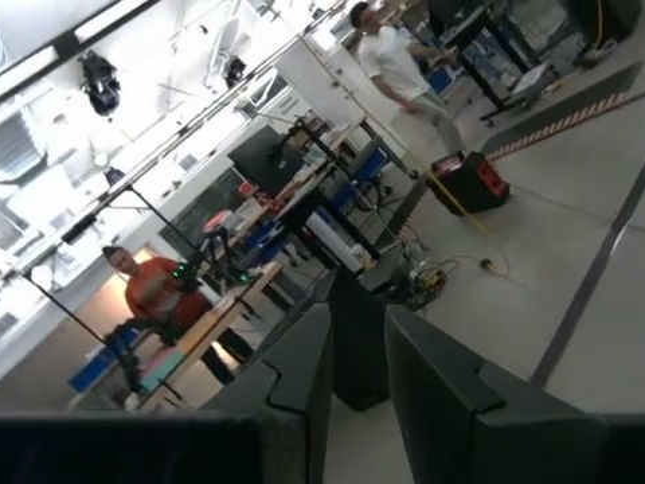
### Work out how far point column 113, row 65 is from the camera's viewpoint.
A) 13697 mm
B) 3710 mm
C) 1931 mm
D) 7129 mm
B) 3710 mm

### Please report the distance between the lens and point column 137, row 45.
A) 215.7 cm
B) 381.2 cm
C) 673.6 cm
B) 381.2 cm

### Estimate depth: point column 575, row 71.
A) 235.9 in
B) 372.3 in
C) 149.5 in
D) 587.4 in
C) 149.5 in

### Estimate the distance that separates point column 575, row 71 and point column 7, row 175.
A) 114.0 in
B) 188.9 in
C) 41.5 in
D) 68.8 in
B) 188.9 in

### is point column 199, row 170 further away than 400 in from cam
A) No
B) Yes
A) No

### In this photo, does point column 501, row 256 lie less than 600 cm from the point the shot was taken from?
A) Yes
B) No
A) Yes

